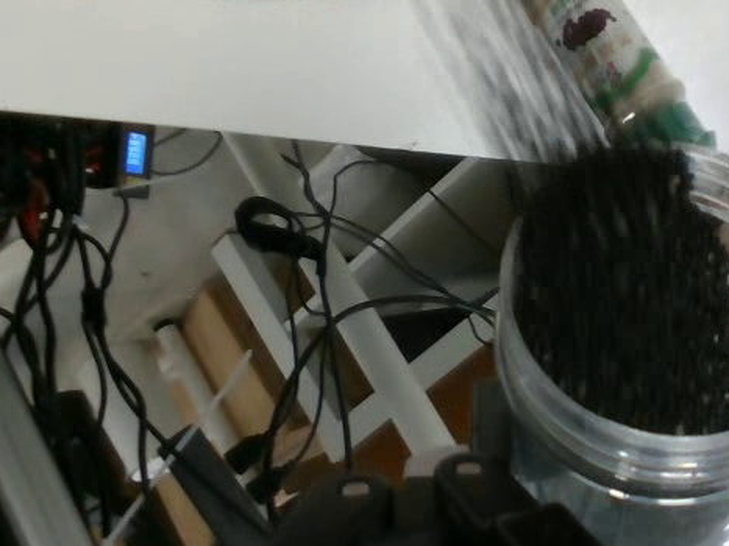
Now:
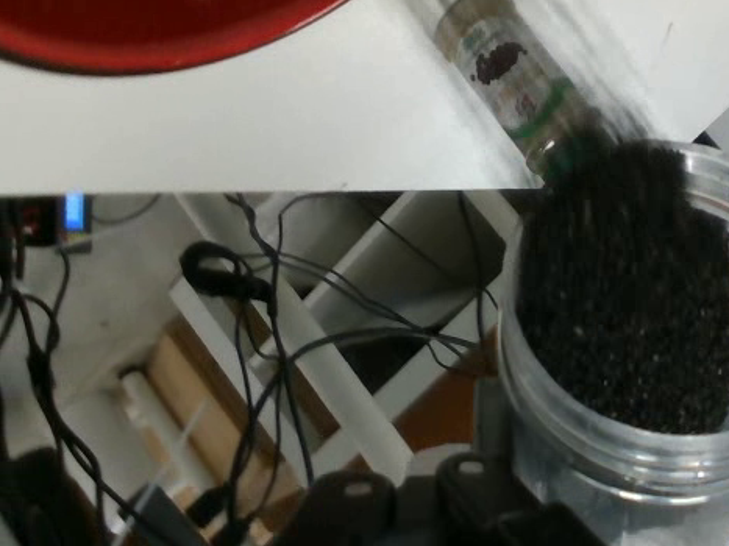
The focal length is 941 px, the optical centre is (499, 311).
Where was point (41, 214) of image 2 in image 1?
[103, 155]
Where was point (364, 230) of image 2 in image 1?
[414, 199]
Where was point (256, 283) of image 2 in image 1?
[309, 241]
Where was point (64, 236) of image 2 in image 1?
[124, 179]
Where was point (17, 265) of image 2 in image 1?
[77, 204]
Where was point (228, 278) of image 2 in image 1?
[281, 234]
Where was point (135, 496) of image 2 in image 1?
[176, 436]
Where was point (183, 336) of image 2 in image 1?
[221, 294]
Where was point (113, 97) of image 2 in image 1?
[208, 29]
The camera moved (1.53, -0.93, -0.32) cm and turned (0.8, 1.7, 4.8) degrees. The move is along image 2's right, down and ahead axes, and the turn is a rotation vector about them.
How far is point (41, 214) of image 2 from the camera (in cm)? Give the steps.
Match in image 1: (103, 155)
Lens distortion: small
Without the rotation = (103, 155) rotated by (-0.8, -1.7, -4.8) degrees = (59, 202)
Parallax in x = 59 - 41 = 18 px
Pixels from centre = 59 - 499 = -440 px
Depth = (focal length * move right - pixels from centre * move ahead) / parallax = (941 * 1.53 - (-440) * (-0.32)) / 18 = (1439.73 - 140.8) / 18 = 1298.93 / 18 = 72.2 cm
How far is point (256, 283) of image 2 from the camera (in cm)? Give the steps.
Match in image 1: (309, 241)
Lens distortion: small
Without the rotation = (309, 241) rotated by (-0.8, -1.7, -4.8) degrees = (275, 271)
Parallax in x = 275 - 256 = 19 px
Pixels from centre = 275 - 499 = -224 px
Depth = (focal length * move right - pixels from centre * move ahead) / parallax = (941 * 1.53 - (-224) * (-0.32)) / 19 = (1439.73 - 71.68) / 19 = 1368.05 / 19 = 72.0 cm
